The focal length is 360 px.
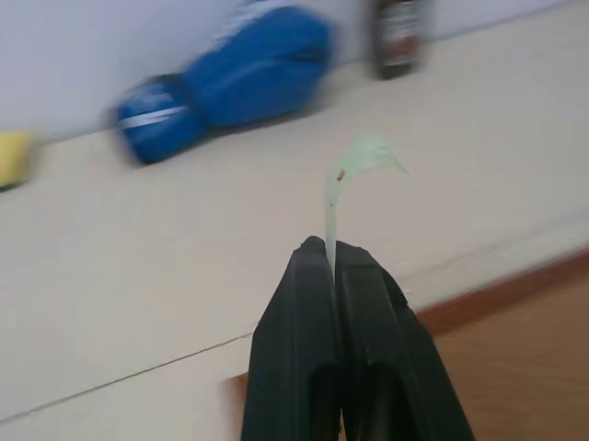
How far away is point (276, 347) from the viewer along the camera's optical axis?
2.42 inches

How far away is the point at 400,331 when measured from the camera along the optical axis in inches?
2.48

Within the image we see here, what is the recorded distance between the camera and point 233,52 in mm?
411

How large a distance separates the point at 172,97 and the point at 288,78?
0.443 ft

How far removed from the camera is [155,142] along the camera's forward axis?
415 millimetres

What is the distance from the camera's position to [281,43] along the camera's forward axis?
0.410 meters

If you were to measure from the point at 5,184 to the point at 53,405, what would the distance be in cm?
32.3

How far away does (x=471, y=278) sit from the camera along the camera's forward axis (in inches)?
9.35

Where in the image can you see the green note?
[355, 165]

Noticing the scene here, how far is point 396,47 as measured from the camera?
471mm

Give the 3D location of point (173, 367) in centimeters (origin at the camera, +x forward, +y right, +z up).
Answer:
(22.7, -7.6, -9.1)

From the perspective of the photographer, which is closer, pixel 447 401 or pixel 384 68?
pixel 447 401

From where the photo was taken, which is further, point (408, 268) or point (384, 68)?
point (384, 68)

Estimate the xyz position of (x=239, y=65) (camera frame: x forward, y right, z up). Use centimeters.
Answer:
(40.9, -6.2, 17.9)

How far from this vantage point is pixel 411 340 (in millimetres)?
63

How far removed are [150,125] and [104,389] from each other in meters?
0.287

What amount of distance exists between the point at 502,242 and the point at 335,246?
8.73 inches
